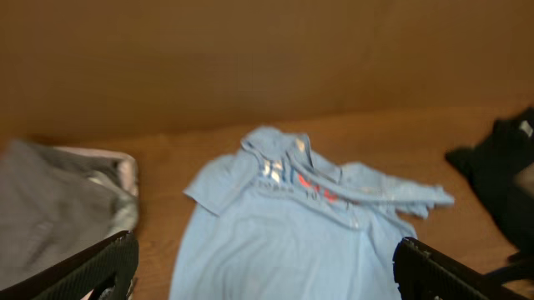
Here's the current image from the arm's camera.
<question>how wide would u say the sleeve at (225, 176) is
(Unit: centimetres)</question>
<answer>My estimate is 10.0 cm.</answer>
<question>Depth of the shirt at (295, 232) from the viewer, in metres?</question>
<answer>It's roughly 0.550 m from the lens.</answer>
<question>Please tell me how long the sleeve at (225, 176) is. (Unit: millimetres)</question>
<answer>148 mm end to end.</answer>
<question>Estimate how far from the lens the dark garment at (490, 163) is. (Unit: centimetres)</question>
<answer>About 62.8 cm.</answer>
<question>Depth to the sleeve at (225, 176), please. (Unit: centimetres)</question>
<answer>Estimated at 59.9 cm.</answer>
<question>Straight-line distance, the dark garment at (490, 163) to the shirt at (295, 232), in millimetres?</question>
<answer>My estimate is 489 mm.</answer>
